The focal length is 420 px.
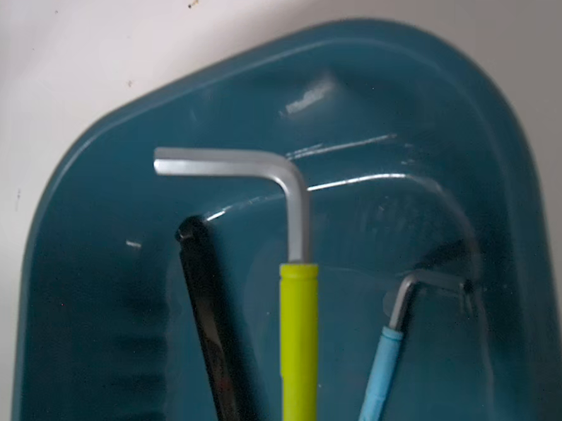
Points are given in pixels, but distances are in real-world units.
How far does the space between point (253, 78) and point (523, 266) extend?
0.085 m

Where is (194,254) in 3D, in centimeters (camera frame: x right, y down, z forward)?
(-3.7, 1.9, 18.3)

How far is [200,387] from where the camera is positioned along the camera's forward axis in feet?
0.599

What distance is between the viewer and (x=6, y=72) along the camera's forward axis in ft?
1.071

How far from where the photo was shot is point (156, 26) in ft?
0.826

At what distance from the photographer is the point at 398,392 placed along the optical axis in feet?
0.463

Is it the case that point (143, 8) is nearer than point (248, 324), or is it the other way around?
point (248, 324)

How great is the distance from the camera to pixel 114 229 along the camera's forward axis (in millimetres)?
170

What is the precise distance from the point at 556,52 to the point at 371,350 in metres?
0.112

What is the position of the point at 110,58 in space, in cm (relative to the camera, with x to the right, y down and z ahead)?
(-10.0, -8.1, 26.8)

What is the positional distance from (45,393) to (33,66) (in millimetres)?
238

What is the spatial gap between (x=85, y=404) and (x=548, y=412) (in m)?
0.153

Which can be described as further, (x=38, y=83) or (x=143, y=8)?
(x=38, y=83)

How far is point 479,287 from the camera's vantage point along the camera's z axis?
5.36 inches

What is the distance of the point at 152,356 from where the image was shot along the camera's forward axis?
18.3 centimetres

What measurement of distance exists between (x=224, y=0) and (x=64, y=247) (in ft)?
0.463

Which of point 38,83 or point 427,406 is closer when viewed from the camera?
point 427,406

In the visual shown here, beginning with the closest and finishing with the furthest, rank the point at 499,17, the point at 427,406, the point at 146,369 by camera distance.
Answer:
the point at 427,406 → the point at 499,17 → the point at 146,369

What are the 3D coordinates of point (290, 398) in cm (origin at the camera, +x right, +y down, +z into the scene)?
(0.2, 3.4, 7.9)

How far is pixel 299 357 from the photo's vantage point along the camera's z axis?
0.080 m

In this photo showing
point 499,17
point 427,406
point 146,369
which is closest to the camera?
point 427,406

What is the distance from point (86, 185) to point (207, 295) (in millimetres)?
60

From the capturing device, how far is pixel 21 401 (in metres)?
0.138
